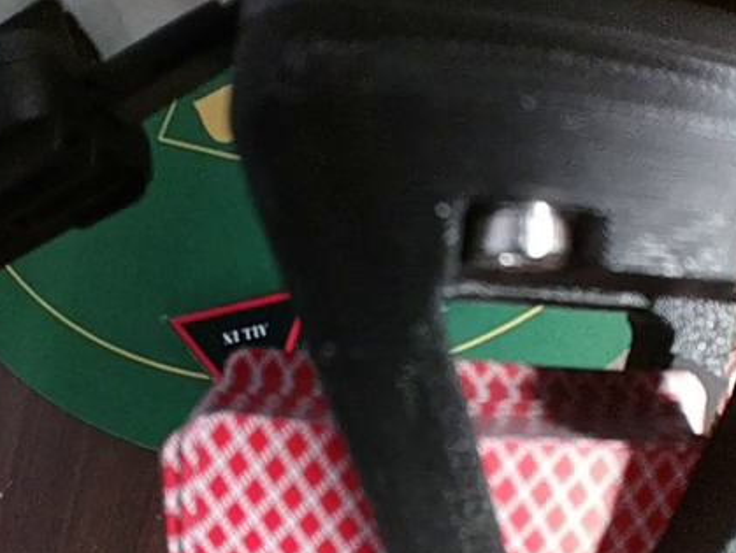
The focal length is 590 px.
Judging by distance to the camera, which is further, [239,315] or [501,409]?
[239,315]

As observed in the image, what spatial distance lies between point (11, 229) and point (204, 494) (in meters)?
0.051

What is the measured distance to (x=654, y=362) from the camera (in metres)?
0.087

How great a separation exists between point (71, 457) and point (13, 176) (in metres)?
0.217

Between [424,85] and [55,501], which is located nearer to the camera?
[424,85]

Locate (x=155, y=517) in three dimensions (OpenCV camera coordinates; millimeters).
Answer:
(-95, 103, 233)

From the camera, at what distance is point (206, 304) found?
244 mm

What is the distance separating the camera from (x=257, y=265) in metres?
0.245

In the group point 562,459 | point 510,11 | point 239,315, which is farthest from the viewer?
point 239,315

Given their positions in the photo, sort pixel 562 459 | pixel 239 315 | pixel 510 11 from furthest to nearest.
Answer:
pixel 239 315, pixel 562 459, pixel 510 11

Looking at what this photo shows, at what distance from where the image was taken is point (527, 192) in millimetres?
36

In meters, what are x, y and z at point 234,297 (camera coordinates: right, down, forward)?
(-0.056, 0.008, 0.244)

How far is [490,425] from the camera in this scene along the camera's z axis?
0.202ft

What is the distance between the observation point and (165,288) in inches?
9.69

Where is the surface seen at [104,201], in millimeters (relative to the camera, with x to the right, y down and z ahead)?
(-42, -13, 88)

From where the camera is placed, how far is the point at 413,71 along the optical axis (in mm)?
32

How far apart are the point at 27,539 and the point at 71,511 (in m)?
0.033

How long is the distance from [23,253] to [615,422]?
0.308ft

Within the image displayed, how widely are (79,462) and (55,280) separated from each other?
3.34 inches

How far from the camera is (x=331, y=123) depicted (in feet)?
0.111

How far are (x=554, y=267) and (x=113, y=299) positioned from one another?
24.3 cm

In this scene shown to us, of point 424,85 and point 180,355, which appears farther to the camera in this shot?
point 180,355

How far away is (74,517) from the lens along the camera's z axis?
0.235m
